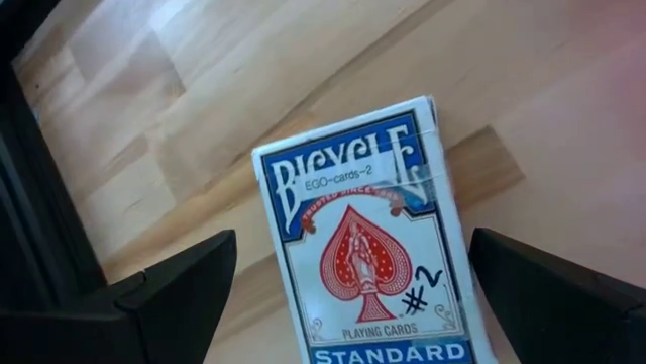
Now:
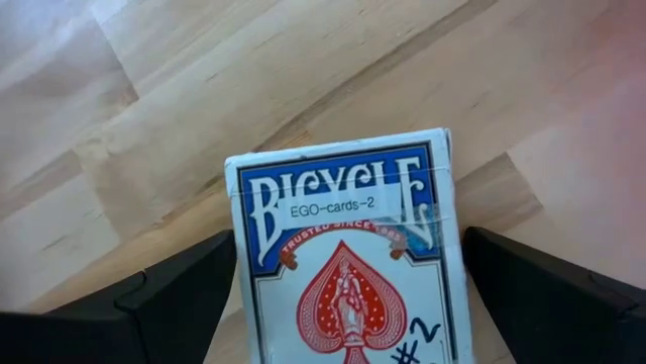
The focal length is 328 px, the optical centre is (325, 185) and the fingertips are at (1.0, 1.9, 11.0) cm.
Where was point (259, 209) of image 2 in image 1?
[281, 187]
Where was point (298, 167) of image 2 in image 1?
[307, 148]
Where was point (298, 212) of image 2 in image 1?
[311, 186]
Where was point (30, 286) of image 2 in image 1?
[117, 238]
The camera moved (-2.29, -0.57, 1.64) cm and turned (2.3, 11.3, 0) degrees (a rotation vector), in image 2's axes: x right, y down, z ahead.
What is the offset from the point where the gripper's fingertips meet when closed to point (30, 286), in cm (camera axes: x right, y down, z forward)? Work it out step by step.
Same point in image 1: (117, 238)
Lens distortion: small
With the camera's turn undone = (117, 238) rotated by (-2.3, -11.3, 0) degrees = (9, 262)
Disparity in y = 262 - 286 = -24 px
Pixels from centre = 262 - 185 = 77 px
Depth = (focal length * move down - pixels from centre * move ahead) / disparity = (328 * (-0.57) - 77 * 1.64) / (-24) = (-186.96 - 126.28) / (-24) = -313.24 / (-24) = 13.1 cm
Right of the camera: about -12.0 cm
Down from the camera: about 4.1 cm
From the fingertips = (right, down, depth) - fingertips = (-12.0, 4.1, 13.1) - (1.0, 1.9, 11.0) = (-13.0, 2.2, 2.1) cm
Between the fingers? no
